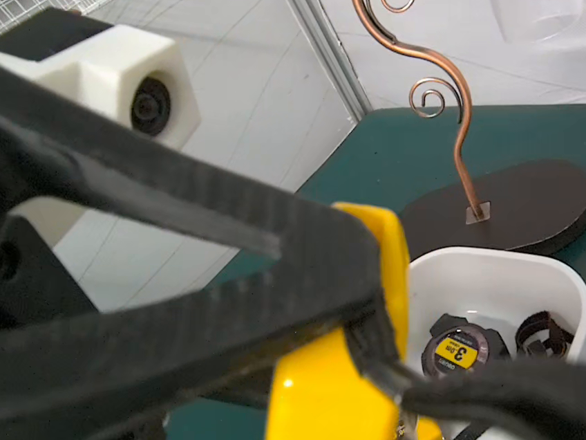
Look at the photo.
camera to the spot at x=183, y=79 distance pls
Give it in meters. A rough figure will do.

0.14 meters.

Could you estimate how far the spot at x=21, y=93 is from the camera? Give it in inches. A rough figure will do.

3 inches.

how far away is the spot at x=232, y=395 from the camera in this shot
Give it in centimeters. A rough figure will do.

13 centimeters.

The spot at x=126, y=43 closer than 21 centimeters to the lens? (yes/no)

Yes.

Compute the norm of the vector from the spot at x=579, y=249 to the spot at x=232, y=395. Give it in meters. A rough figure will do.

0.37 meters.

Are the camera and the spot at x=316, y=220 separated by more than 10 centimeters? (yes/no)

No.

